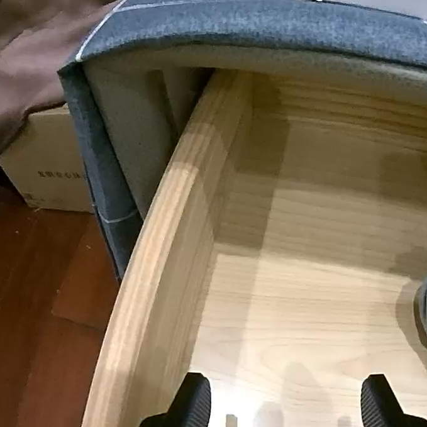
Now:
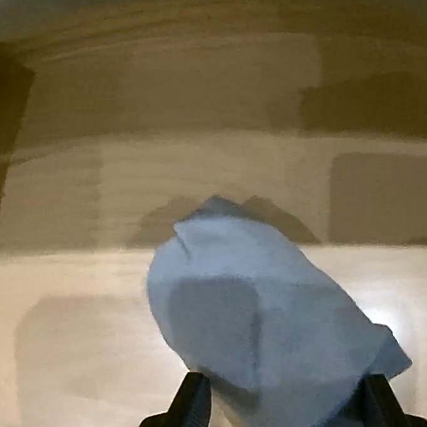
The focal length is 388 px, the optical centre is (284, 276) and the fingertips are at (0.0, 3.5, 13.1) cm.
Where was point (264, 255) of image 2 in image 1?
out of view
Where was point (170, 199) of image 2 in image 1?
[412, 247]
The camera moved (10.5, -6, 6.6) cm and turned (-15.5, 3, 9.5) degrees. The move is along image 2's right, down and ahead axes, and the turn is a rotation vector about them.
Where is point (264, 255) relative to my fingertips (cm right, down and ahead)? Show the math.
Same point in image 1: out of view, so can't triangulate
Depth by eye ≈ 11.9 cm
Right of the camera = (x − centre x) × depth ÷ focal length = (264 − 284) × 11.9 ÷ 388 = -0.6 cm
Down from the camera = (y − centre y) × depth ÷ focal length = (255 − 276) × 11.9 ÷ 388 = -0.6 cm
From the fingertips = (right, down, depth) − fingertips = (-0.6, -0.6, 11.9) − (0.0, 3.5, 13.1) = (-0.6, -4.1, -1.2) cm
Would closing now pinch that exact spot? no
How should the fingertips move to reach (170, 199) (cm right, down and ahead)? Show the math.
Same point in image 1: (412, 247)
Lens distortion: small
Corrected for the turn = (412, 247) rotated by (15.5, -3, -9.5) degrees = (382, 118)
Shift in x = 382 − 170 = 212 px
Pixels from centre = 382 − 284 = 98 px
Depth = (focal length × move right − pixels from centre × move ahead) ÷ shift = (388 × 10.5 − 98 × 6.6) ÷ 212 = (4074 − 646.8) ÷ 212 = 3427.2 ÷ 212 = 16.2 cm
Right of the camera ≈ -4.9 cm
Down from the camera ≈ -3.3 cm
From the fingertips = (right, down, depth) − fingertips = (-4.9, -3.3, 16.2) − (0.0, 3.5, 13.1) = (-4.9, -6.8, 3.1) cm
Would closing now pinch that exact spot? no
